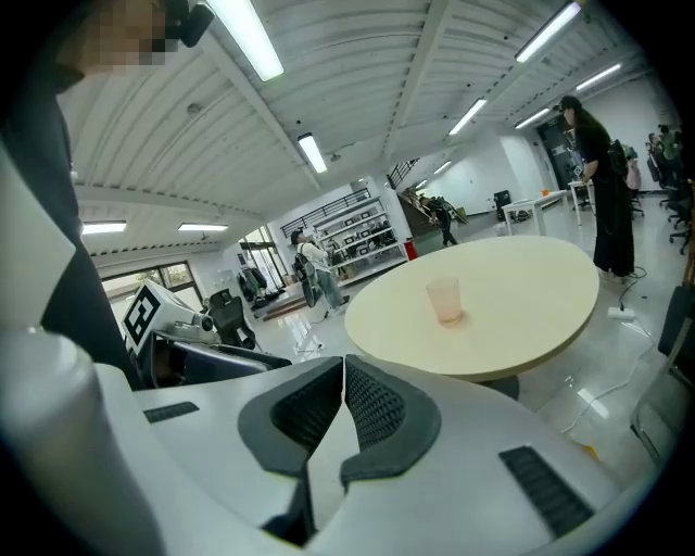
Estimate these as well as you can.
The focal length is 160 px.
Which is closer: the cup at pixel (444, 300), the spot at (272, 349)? the cup at pixel (444, 300)
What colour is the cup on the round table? Translucent pale pink
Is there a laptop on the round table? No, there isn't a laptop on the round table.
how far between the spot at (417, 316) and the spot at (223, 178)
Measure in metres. 3.34m
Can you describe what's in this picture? A gripper with dark textured fingers points towards a round table with a cup on it, in a large white room where several people are standing in the background.
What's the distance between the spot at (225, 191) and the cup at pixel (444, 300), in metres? 3.73m
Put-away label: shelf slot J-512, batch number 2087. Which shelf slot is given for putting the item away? The shelf slot given is J-512.
